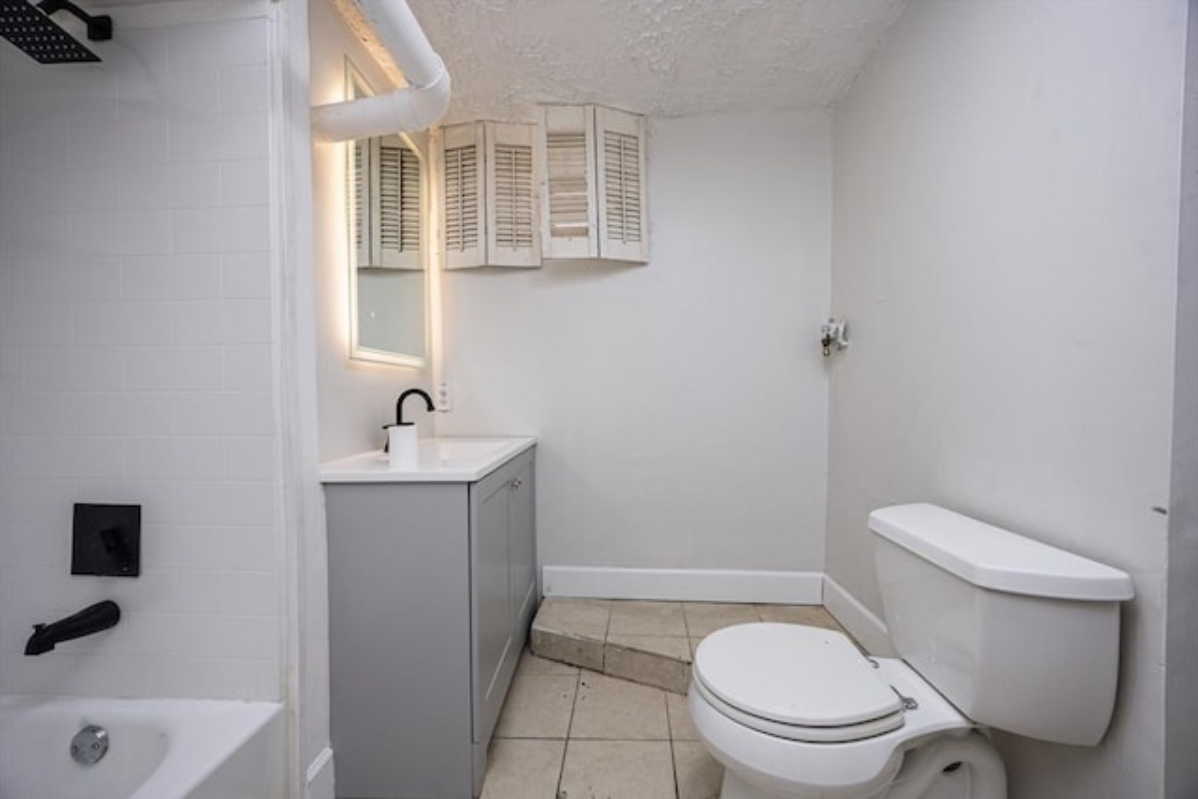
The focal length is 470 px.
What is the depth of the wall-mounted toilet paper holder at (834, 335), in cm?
191.8
